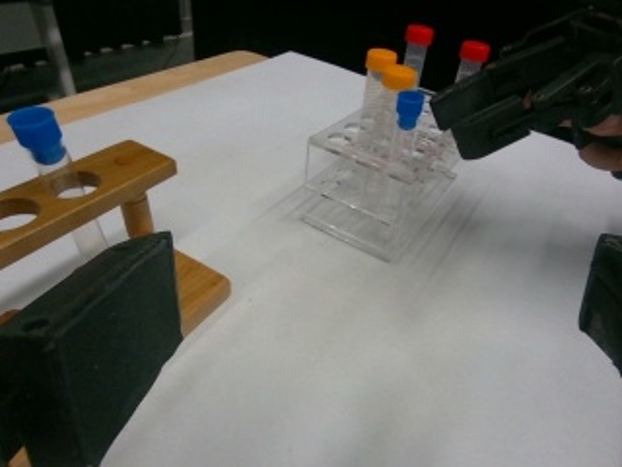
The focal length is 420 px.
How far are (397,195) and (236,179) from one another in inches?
5.74

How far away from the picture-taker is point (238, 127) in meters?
0.449

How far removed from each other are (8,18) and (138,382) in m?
1.862

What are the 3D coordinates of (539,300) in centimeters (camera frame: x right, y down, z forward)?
(16.1, 4.7, 28.7)

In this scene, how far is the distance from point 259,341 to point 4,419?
7.54 inches

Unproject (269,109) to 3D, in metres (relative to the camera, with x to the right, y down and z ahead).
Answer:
(-0.047, -0.142, 0.490)

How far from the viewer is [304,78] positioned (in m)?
0.577

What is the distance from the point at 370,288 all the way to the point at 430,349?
0.187 ft

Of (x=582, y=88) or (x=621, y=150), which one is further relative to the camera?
(x=621, y=150)

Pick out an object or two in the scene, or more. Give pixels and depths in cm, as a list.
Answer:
- wooden rack (53, 195): 19.4 cm

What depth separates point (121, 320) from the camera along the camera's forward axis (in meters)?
0.071

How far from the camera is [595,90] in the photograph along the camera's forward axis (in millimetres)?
197

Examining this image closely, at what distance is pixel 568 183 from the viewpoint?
420 millimetres

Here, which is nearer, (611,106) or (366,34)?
(611,106)

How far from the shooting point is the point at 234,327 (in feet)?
0.823

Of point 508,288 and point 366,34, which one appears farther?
point 366,34

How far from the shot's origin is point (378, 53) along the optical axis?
29.9 centimetres

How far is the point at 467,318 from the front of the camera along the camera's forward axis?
10.61 inches
